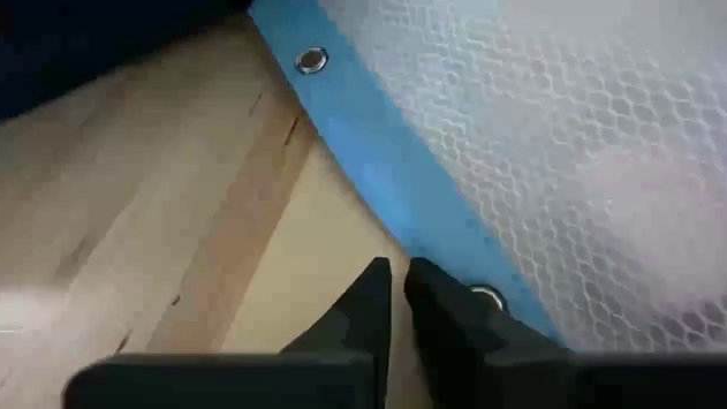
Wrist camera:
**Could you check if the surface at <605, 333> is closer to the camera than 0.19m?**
Yes

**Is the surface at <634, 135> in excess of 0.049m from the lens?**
Yes

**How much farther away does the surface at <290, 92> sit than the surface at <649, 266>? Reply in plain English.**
About 0.049m.

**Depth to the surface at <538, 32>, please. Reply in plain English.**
About 0.136m from the camera.

